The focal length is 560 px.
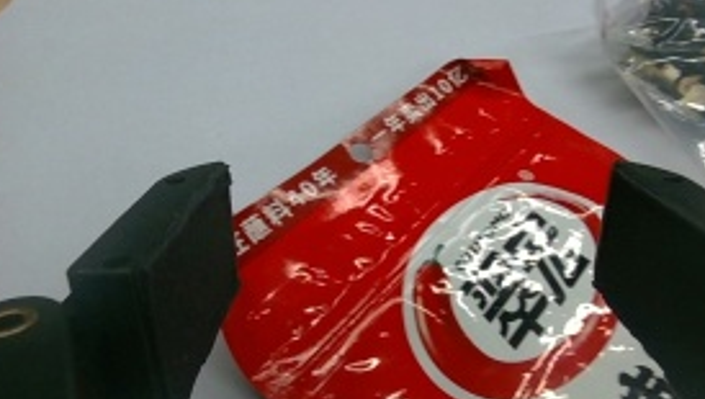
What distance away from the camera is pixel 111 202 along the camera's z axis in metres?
0.181

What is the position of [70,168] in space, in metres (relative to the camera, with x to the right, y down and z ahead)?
(-0.092, -0.010, 0.188)

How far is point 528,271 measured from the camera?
0.174 metres

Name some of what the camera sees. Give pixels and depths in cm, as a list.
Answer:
- packet (482, 341): 15.8 cm

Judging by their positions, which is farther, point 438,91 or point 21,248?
point 438,91

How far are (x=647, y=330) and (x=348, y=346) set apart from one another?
0.266 ft

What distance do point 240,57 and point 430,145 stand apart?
8.9 centimetres

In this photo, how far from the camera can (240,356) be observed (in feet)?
0.471

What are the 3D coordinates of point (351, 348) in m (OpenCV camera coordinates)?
(0.000, 0.041, 0.151)

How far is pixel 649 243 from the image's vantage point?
90 mm

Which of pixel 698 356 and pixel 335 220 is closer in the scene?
pixel 698 356

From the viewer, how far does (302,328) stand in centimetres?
15.1

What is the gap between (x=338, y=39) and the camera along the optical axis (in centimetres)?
24.6

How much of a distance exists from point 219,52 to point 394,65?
0.236ft

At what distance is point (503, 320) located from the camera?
163 millimetres

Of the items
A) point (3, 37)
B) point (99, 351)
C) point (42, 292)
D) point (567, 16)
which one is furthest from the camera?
point (567, 16)

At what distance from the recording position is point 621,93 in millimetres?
240

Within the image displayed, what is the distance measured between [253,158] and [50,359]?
0.447 feet
